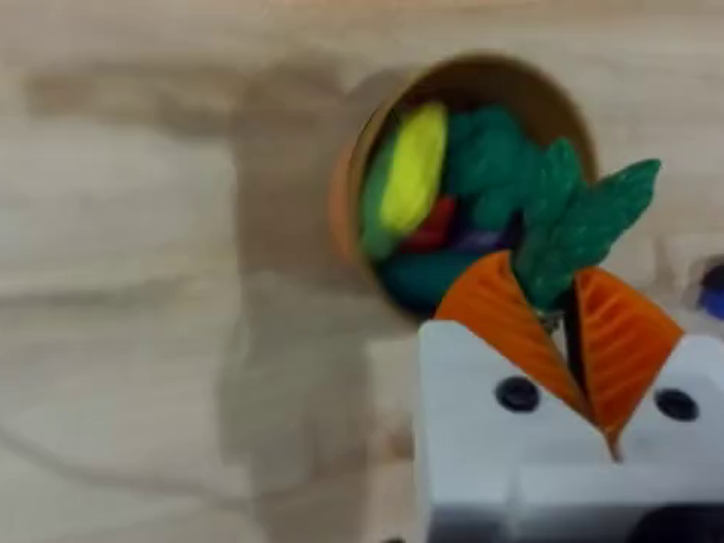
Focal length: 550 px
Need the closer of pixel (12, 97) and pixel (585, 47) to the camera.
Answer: pixel (12, 97)
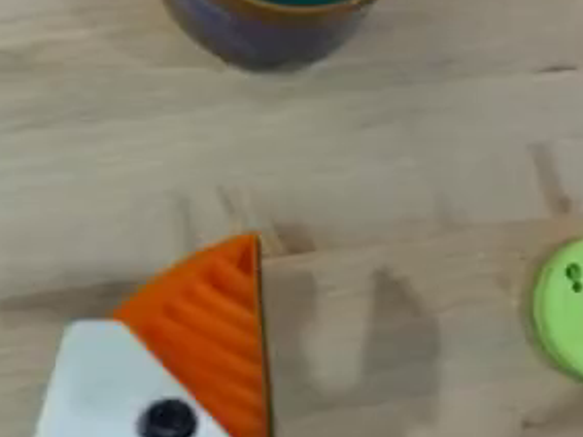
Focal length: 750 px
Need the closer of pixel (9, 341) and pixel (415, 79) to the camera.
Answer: pixel (9, 341)
